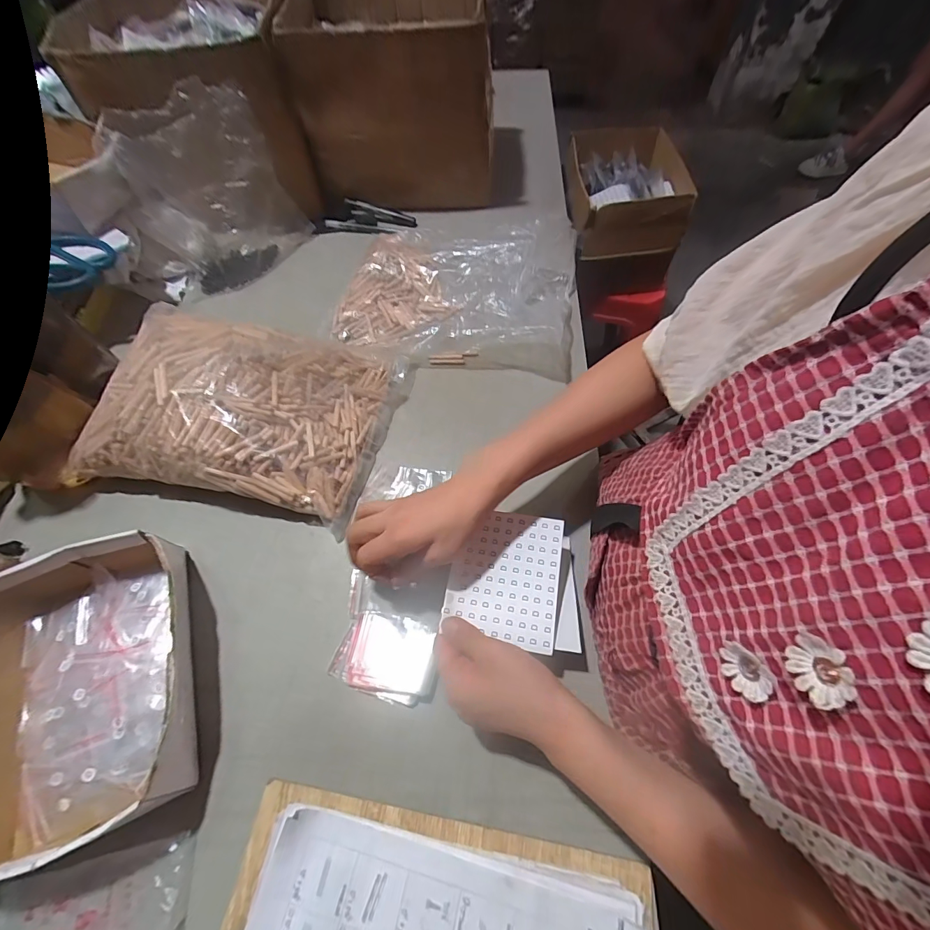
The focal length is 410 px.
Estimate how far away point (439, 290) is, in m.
0.575
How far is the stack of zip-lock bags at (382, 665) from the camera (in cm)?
39.9
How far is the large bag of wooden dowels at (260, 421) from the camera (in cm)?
50.5
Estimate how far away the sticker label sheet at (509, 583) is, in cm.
38.8
